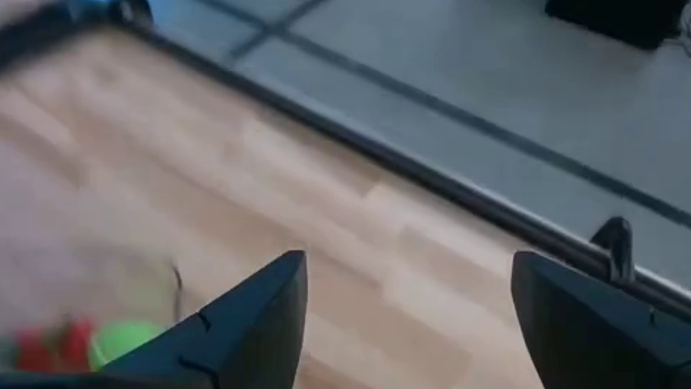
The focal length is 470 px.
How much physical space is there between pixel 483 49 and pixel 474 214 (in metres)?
1.962

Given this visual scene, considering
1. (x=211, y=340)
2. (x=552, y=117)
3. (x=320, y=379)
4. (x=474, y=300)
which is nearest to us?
(x=211, y=340)

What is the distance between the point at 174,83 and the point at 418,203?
1.119 feet

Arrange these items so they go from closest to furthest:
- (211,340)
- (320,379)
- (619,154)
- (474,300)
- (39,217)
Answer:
1. (211,340)
2. (320,379)
3. (474,300)
4. (39,217)
5. (619,154)

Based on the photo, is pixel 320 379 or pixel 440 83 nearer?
pixel 320 379

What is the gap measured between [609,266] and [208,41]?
204.2 centimetres

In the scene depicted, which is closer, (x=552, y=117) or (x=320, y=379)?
(x=320, y=379)

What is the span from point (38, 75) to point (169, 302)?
369 mm

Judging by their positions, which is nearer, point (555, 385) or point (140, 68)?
point (555, 385)

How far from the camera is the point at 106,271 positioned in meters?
0.436

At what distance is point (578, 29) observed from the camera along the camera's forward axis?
241.2 cm

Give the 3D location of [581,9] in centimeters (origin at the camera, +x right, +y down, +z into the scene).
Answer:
(123.7, -96.8, 235.4)

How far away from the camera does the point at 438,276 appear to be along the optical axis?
0.451m

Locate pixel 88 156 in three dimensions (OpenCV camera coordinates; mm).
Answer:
(-272, -40, 518)

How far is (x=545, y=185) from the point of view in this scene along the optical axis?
5.564ft

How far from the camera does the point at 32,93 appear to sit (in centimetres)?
57.4

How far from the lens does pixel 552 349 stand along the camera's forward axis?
8.6cm

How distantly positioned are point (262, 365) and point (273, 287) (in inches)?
0.58

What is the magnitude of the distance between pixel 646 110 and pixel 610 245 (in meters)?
1.978

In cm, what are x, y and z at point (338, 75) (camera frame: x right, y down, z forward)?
(-2.4, -51.2, 203.6)

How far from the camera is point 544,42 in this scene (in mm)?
2312

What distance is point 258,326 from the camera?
0.072 metres

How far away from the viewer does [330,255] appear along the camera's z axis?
0.459 metres
